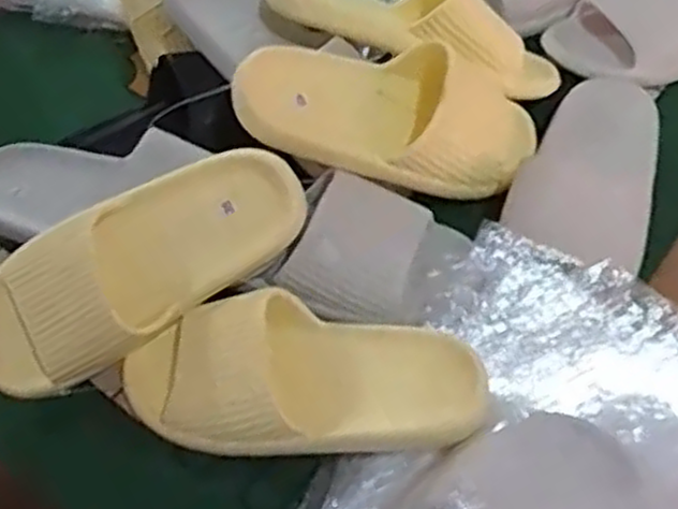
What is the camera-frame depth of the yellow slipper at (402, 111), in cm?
63.8
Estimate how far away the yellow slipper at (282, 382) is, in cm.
55.6
